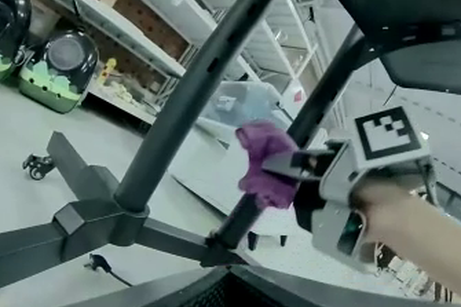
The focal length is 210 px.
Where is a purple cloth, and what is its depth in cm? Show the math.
Location: (262, 139)
Endpoints: (266, 121), (266, 207)
Size in the image = 207 - 121 = 86 px
True size ≈ 12.0 cm
Distance from the camera = focal length · true size / size in the image = 210 · 12.0 / 86 = 29.3 cm
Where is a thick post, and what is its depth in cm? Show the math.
Location: (185, 105)
Endpoints: (188, 67), (217, 86)
Size in the image = √((217 - 188)² + (86 - 67)²) = 35 px
True size ≈ 4.7 cm
Distance from the camera = focal length · true size / size in the image = 210 · 4.7 / 35 = 28.2 cm
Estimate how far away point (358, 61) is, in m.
0.326
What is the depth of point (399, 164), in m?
0.149
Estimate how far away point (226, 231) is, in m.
0.379
